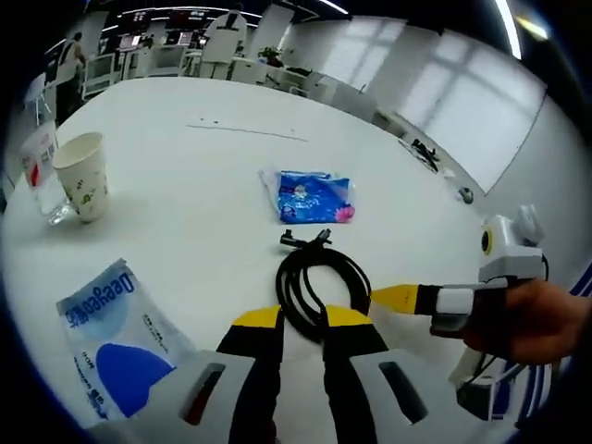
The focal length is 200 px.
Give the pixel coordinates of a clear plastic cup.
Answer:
[42, 176]

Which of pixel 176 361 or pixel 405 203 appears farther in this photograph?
pixel 405 203

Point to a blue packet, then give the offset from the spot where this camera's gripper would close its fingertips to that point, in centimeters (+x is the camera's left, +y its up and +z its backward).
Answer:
(309, 196), offset (-1.1, 8.8, -16.0)

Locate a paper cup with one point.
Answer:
(83, 176)

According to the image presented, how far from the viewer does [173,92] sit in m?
0.410

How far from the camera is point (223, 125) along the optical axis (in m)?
0.357

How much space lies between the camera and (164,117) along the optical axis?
0.985ft

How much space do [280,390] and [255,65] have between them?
3.208 m

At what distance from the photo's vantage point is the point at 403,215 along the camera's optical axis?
0.398 m

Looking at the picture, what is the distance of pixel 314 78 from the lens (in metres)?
2.443

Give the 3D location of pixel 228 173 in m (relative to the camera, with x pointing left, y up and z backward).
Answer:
(0.107, 0.070, -0.262)

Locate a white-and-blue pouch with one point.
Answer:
(116, 338)

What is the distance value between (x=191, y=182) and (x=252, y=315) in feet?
0.658

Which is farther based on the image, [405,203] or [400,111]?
[400,111]

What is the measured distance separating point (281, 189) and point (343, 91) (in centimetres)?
174.0

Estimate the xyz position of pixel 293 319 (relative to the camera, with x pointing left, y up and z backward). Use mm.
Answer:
(9, -86, -159)

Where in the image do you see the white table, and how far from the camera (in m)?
(185, 139), 0.279 m

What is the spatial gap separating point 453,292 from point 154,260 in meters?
0.261

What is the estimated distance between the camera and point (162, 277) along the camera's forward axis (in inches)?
5.41

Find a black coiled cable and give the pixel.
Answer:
(320, 276)

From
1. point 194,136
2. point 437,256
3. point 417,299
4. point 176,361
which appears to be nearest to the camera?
point 176,361

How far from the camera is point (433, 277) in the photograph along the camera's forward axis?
0.294 meters

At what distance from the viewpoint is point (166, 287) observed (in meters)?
0.134
